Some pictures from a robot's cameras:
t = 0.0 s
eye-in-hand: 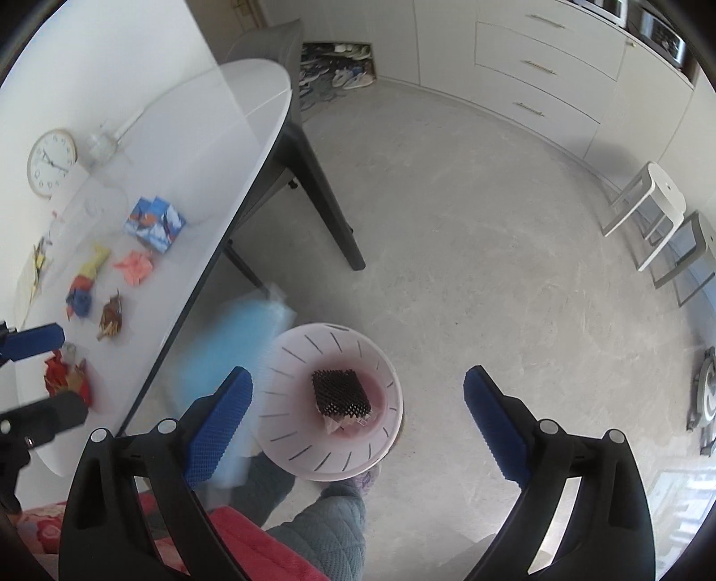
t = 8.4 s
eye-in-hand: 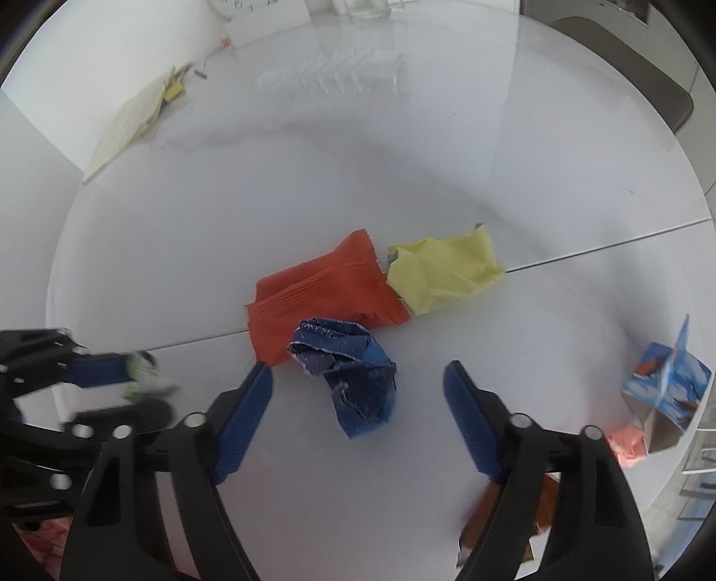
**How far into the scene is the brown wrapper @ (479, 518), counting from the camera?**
97 mm

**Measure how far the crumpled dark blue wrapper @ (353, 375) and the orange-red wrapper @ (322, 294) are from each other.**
40 mm

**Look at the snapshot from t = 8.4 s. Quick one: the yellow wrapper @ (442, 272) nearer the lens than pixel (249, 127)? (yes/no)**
Yes

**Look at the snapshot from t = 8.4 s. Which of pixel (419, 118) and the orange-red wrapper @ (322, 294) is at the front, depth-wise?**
The orange-red wrapper @ (322, 294)

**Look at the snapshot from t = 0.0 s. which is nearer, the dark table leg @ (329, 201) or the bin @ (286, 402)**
The bin

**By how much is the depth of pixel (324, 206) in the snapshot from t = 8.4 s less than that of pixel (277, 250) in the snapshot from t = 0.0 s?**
910 mm

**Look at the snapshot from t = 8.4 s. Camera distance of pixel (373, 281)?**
127 mm

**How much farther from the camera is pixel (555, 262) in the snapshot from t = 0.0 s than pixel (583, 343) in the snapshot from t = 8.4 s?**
775 mm

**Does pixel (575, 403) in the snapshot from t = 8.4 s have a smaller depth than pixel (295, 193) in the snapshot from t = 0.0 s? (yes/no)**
Yes

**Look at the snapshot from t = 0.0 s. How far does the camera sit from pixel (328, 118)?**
1421 mm

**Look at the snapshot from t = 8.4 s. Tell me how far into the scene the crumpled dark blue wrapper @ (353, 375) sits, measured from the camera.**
109 mm

